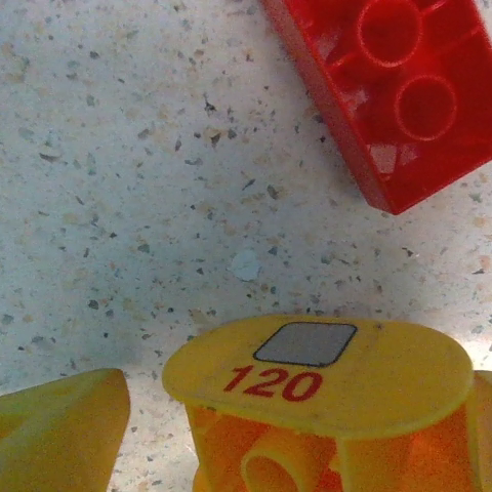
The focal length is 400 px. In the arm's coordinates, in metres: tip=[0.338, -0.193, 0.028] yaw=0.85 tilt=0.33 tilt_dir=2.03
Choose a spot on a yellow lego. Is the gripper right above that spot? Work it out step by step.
Yellow lego: at (318, 359)
Spot straight below the gripper: (292, 392)
Offset right in the image ≈ 0.004 m
Offset up in the image ≈ 0.014 m
Image right, in the arm's axes = (cos(yaw), sin(yaw)) = (cos(0.85), sin(0.85)) = (0.660, 0.751)
Image up, in the arm's axes = (-sin(yaw), cos(yaw)) = (-0.751, 0.660)
Move = offset right · image right + offset up · image up = 0.004 · (0.660, 0.751) + 0.014 · (-0.751, 0.660) = (-0.008, 0.012) m
Goal = tip + move = (0.338, -0.193) + (-0.008, 0.012) = (0.330, -0.181) m
Length of the move = √((-0.008)² + 0.012²) = 0.014 m
Lined up (within 0.02 m)? 0.014 < 0.02, so yes
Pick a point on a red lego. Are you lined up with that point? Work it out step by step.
Red lego: at (400, 92)
Spot straight below the gripper: (292, 392)
Offset right in the image ≈ 0.020 m
Offset up in the image ≈ 0.065 m
Image right, in the arm's axes = (cos(yaw), sin(yaw)) = (cos(0.85), sin(0.85)) = (0.660, 0.751)
Image up, in the arm's axes = (-sin(yaw), cos(yaw)) = (-0.751, 0.660)
Move = offset right · image right + offset up · image up = 0.020 · (0.660, 0.751) + 0.065 · (-0.751, 0.660) = (-0.036, 0.058) m
Goal = tip + move = (0.338, -0.193) + (-0.036, 0.058) = (0.302, -0.135) m
Length of the move = √((-0.036)² + 0.058²) = 0.068 m
Lined up (within 0.02 m)? 0.068 ≥ 0.02, so no
